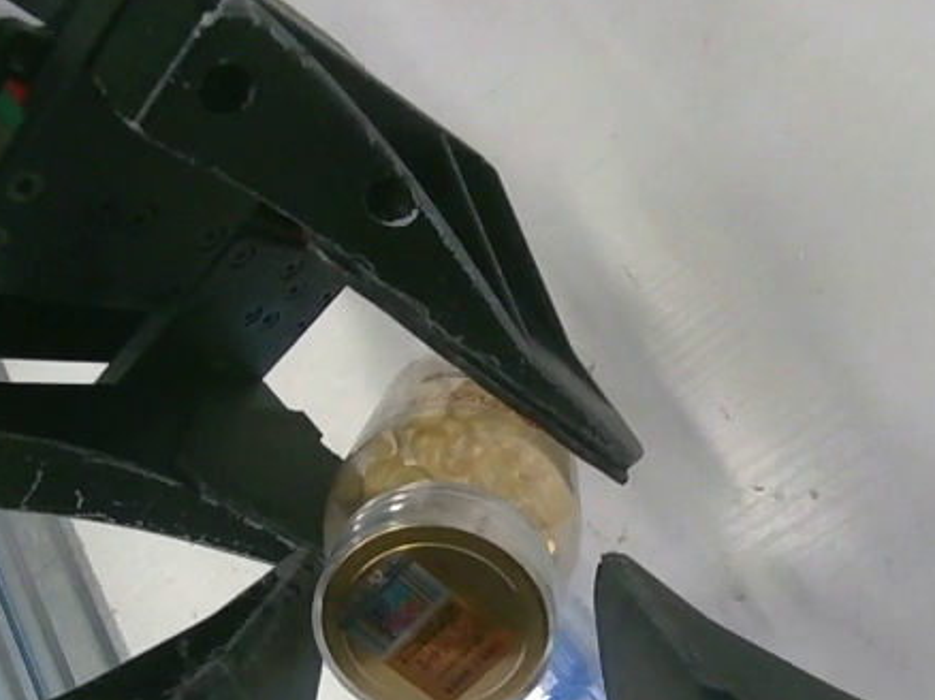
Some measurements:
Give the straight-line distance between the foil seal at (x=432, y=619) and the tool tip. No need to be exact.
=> 2cm.
